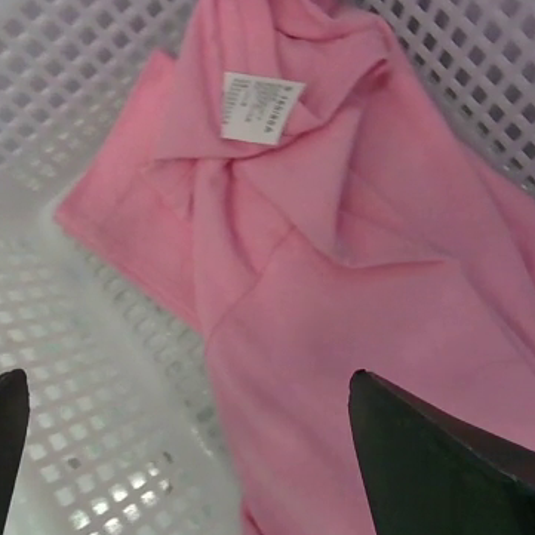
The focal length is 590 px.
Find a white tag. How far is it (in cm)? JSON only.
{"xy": [258, 104], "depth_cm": 24.5}
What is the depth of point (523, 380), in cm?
22.8
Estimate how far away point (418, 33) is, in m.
0.250
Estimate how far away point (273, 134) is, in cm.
24.0
